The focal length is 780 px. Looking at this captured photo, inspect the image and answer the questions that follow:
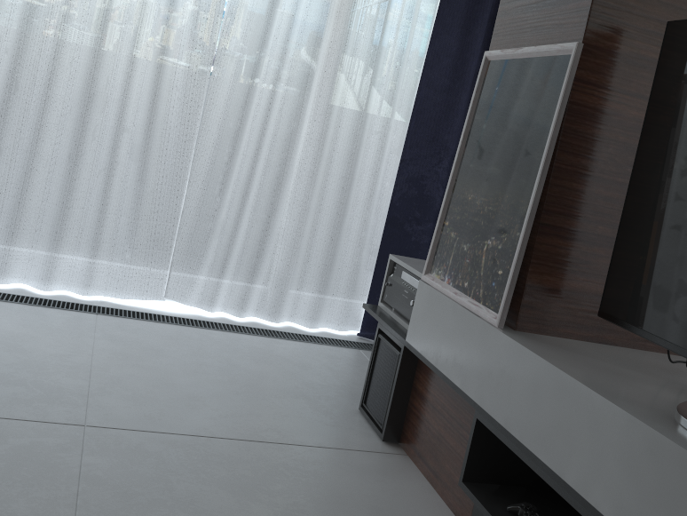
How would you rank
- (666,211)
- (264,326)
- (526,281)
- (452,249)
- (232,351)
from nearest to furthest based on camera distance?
(666,211) → (526,281) → (452,249) → (232,351) → (264,326)

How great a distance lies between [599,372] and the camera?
1.66 metres

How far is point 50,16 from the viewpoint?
302cm

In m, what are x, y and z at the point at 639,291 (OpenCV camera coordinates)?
(0.65, 0.07, 1.71)

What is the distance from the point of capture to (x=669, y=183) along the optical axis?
5.46ft

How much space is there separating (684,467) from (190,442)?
4.23 feet

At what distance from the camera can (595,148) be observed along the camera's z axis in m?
1.86

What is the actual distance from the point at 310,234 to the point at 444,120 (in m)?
0.79

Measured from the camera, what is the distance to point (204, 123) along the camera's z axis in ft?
10.6

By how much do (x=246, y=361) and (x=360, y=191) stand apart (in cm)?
100

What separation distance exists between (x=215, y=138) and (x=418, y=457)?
1647 mm

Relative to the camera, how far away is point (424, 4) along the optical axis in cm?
342

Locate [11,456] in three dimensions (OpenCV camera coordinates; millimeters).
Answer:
(-747, 442, 1856)

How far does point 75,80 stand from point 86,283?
82 cm

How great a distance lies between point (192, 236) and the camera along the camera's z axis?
334 centimetres

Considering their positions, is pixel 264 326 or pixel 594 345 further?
pixel 264 326

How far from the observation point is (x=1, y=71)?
3022mm

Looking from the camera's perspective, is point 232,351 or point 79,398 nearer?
point 79,398

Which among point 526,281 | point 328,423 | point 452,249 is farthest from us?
point 328,423

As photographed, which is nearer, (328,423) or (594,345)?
(594,345)

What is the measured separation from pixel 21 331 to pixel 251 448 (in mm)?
1013

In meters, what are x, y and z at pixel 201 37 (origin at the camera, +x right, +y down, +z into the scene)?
(-0.58, -0.90, 3.17)

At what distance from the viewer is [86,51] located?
307 centimetres
